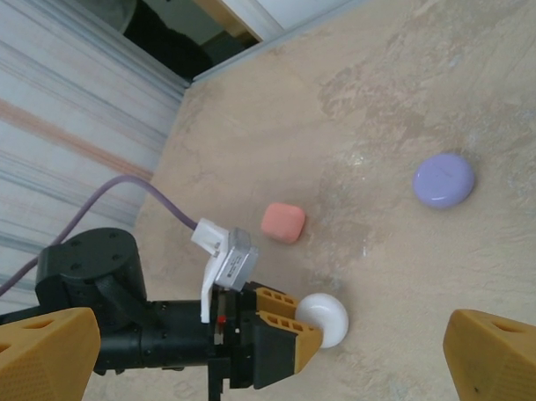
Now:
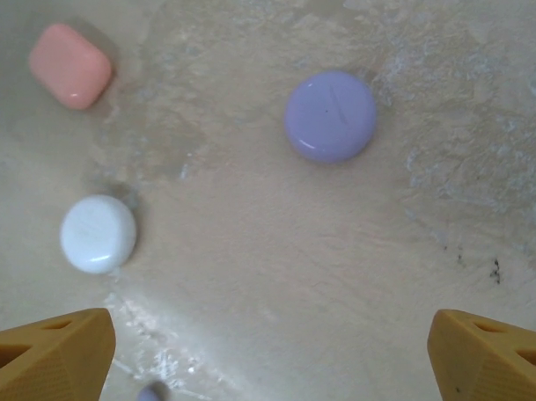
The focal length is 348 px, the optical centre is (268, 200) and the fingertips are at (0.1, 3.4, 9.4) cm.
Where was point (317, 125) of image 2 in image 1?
[435, 185]
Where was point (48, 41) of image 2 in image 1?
[270, 212]
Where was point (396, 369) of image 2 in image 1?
out of view
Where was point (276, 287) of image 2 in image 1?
[456, 298]
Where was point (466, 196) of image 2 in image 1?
out of view
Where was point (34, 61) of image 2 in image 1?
[264, 225]
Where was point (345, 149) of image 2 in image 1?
[459, 190]
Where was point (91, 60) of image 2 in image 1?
[293, 212]
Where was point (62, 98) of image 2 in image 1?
[283, 237]
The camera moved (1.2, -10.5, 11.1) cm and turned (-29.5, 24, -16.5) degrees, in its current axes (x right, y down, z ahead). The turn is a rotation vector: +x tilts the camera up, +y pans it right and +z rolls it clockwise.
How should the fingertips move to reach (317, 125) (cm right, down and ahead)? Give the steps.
Match in image 1: (435, 185)
Lens distortion: small
Corrected for the turn = (435, 185) rotated by (29.5, -24, 16.5) degrees = (312, 28)
Disparity in y = 28 - 125 = -97 px
Pixels from centre = 28 - 200 = -172 px
Depth = (focal length * move down - pixels from centre * move ahead) / disparity = (348 * (-10.5) - (-172) * 11.1) / (-97) = (-3654 - (-1909.2)) / (-97) = -1744.8 / (-97) = 18.0 cm
Right of the camera = (x - centre x) * depth / focal length = (317 - 268) * 18.0 / 348 = 2.5 cm
Down from the camera = (y - centre y) * depth / focal length = (125 - 200) * 18.0 / 348 = -3.9 cm
From the fingertips = (right, down, depth) - fingertips = (2.5, -3.9, 18.0) - (0.1, 3.4, 9.4) = (2.4, -7.3, 8.6) cm
Between the fingers? no
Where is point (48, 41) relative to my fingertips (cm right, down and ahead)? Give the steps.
Match in image 1: (270, 212)
Lens distortion: small
Corrected for the turn = (270, 212) rotated by (29.5, -24, 16.5) degrees = (130, -16)
Disparity in x = 130 - 48 = 82 px
Pixels from centre = 130 - 268 = -138 px
Depth = (focal length * move right - pixels from centre * move ahead) / disparity = (348 * 1.2 - (-138) * 11.1) / 82 = (417.6 - (-1531.8)) / 82 = 1949.4 / 82 = 23.8 cm
Right of the camera: about -15.2 cm
Down from the camera: about -11.0 cm
From the fingertips = (right, down, depth) - fingertips = (-15.2, -11.0, 23.8) - (0.1, 3.4, 9.4) = (-15.3, -14.4, 14.4) cm
Between the fingers? no
